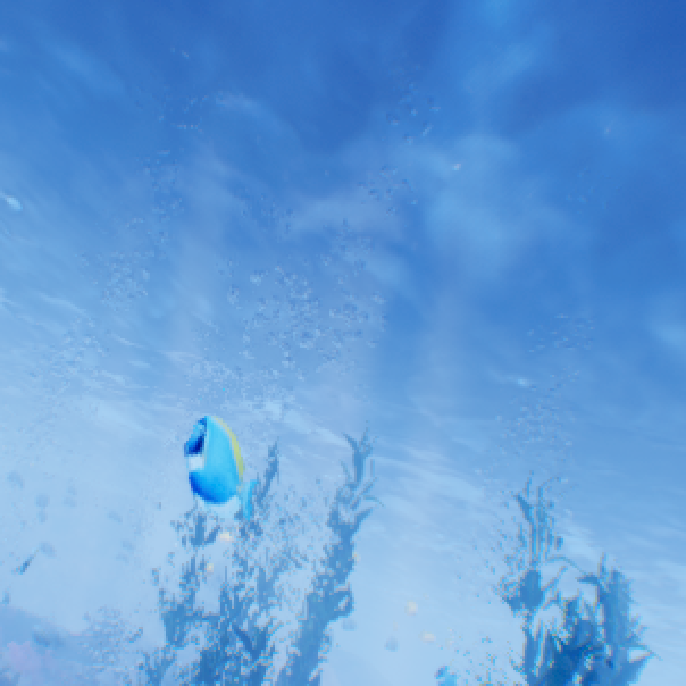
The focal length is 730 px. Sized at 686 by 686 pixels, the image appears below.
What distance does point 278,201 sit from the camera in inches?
574

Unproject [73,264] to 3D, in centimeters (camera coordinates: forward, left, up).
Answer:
(1975, 769, 222)

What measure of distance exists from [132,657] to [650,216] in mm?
35486

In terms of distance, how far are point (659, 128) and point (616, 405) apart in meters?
9.35

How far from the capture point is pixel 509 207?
43.1ft

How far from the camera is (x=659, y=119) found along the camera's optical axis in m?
10.8

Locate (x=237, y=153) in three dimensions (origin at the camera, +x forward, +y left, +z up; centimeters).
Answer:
(1351, 204, 351)

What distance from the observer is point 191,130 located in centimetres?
1322

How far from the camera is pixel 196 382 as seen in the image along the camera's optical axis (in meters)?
26.1

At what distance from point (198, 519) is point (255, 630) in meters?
3.16

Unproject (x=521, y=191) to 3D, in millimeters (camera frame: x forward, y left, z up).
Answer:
(12695, -2797, 2453)

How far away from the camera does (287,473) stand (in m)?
34.5

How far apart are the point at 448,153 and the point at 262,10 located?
3.73 meters

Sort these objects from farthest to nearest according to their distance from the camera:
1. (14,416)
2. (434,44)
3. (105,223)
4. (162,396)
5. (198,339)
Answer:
(14,416)
(162,396)
(198,339)
(105,223)
(434,44)

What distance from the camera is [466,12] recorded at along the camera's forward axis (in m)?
9.85

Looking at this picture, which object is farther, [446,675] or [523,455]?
[523,455]

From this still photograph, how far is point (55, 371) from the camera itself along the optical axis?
30072mm

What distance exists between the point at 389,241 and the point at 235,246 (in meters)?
3.77

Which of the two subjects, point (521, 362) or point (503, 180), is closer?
point (503, 180)

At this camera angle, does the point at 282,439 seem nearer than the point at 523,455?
No

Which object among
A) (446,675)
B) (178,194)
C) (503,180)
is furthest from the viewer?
(178,194)

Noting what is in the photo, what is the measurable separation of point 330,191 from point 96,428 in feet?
92.8

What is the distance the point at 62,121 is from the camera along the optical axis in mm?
13890
